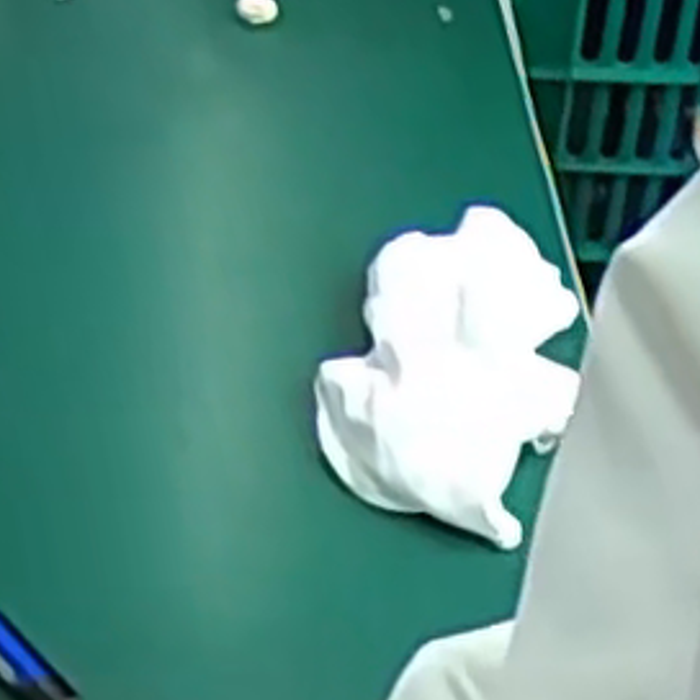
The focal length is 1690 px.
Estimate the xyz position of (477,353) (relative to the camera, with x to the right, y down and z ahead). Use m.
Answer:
(0.041, 0.001, 0.546)

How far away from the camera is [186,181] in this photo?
66.2 cm

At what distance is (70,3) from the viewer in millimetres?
724

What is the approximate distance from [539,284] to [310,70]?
178 mm

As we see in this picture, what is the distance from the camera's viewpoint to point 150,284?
0.640 meters

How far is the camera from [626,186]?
92.0 cm

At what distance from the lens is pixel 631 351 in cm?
28.7

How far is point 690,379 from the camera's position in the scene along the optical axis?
10.71 inches

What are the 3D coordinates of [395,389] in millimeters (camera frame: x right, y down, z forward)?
(14, 12, 528)

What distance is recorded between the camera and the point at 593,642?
27.3 cm

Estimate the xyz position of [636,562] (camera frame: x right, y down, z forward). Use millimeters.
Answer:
(47, 34, 273)

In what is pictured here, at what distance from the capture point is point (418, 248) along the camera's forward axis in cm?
58.1

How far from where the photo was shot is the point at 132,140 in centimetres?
67.3
